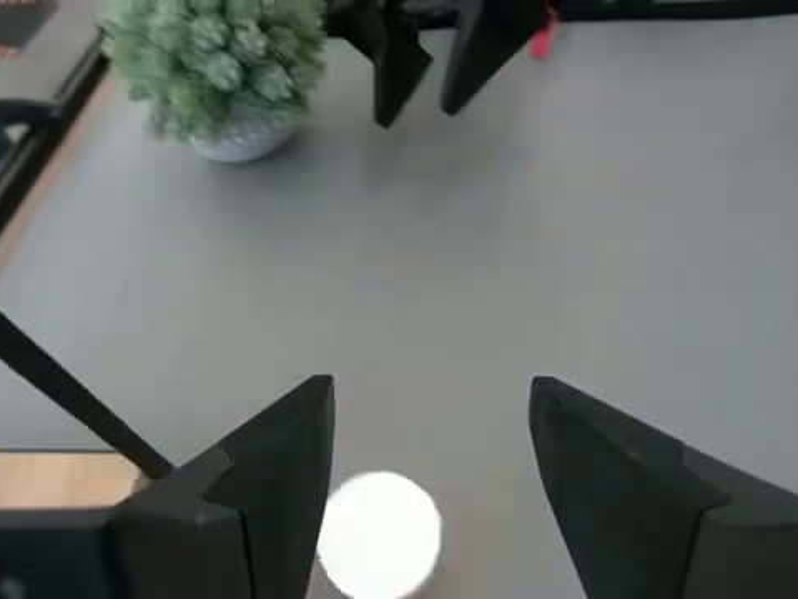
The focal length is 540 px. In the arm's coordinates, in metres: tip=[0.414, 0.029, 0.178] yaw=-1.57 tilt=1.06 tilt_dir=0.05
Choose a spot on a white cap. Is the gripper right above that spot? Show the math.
White cap: at (381, 533)
Going straight down, the gripper lands at: (440, 550)
Offset right in the image ≈ -0.021 m
Offset up in the image ≈ 0.006 m
Image right, in the arm's axes = (cos(yaw), sin(yaw)) = (cos(-1.57), sin(-1.57)) = (0.001, -1.000)
Image up, in the arm's axes = (-sin(yaw), cos(yaw)) = (1.000, 0.001)
Move = offset right × image right + offset up × image up = -0.021 × (0.001, -1.000) + 0.006 × (1.000, 0.001) = (0.006, 0.021) m
New position = tip + move = (0.414, 0.029) + (0.006, 0.021) = (0.420, 0.050) m
Length of the move = √(0.006² + 0.021²) = 0.022 m
Lined up (within 0.02 m)? 0.022 ≥ 0.02, so no
